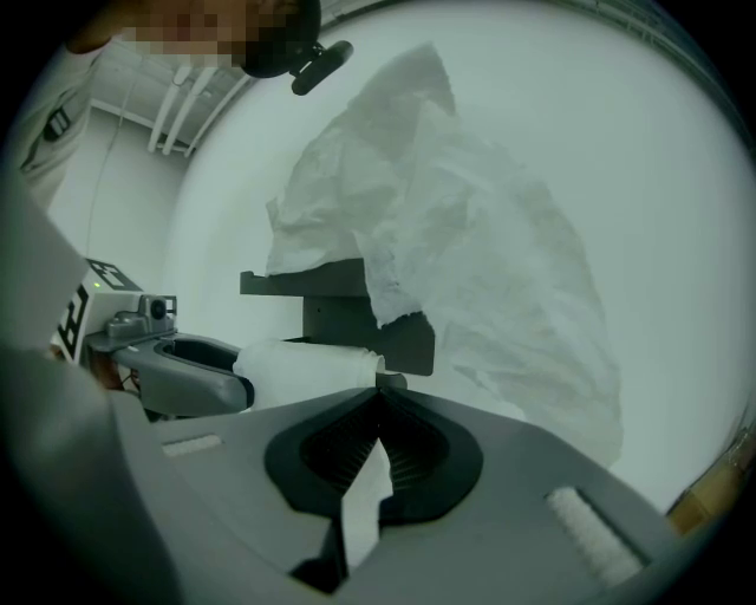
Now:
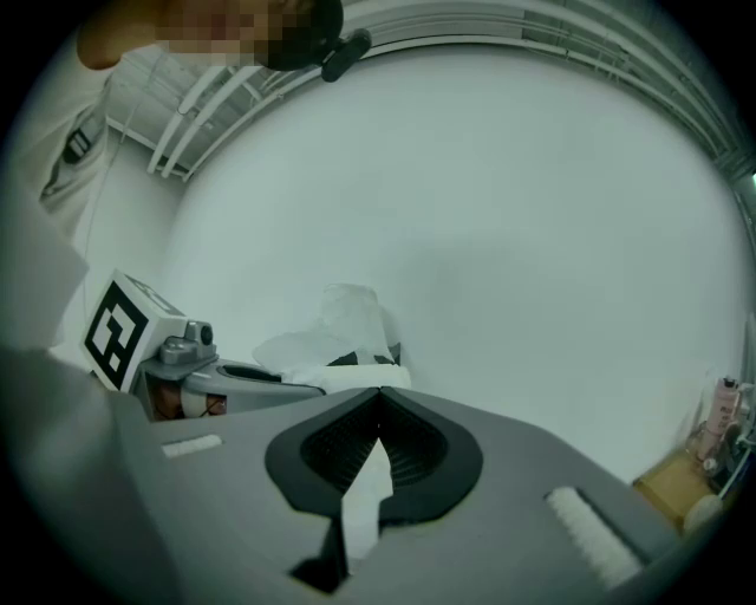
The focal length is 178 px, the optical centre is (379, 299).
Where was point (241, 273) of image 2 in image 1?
[220, 220]
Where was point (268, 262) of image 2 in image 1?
[246, 197]
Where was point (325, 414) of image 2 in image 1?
on the gripper
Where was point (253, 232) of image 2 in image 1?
[236, 172]
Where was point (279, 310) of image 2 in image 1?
[250, 251]
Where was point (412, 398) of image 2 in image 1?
on the gripper
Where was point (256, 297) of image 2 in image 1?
[230, 242]
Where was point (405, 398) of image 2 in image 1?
on the gripper
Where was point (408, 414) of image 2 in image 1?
on the gripper
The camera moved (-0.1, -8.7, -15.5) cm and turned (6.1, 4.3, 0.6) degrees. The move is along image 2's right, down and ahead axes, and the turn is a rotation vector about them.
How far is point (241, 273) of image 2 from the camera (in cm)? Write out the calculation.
Same point in image 1: (220, 220)
Lens distortion: too large to triangulate
Depth by eye ≈ 51.5 cm
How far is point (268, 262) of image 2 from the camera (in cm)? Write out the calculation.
Same point in image 1: (246, 197)
Lens distortion: too large to triangulate
Depth by eye ≈ 47.3 cm
